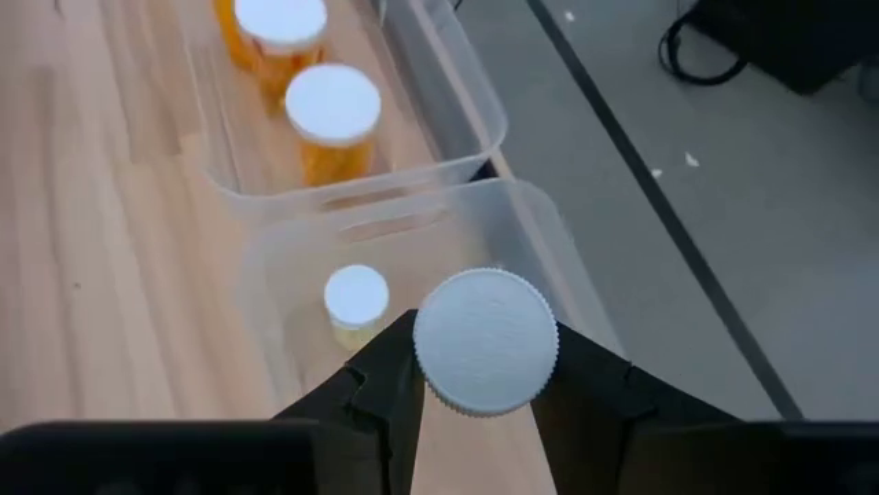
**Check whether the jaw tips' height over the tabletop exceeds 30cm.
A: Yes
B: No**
B: No

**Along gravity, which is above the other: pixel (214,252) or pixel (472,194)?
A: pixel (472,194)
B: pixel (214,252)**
A: pixel (472,194)

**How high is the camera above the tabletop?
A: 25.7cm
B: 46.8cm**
A: 25.7cm

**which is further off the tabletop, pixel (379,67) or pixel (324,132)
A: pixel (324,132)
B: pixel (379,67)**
A: pixel (324,132)

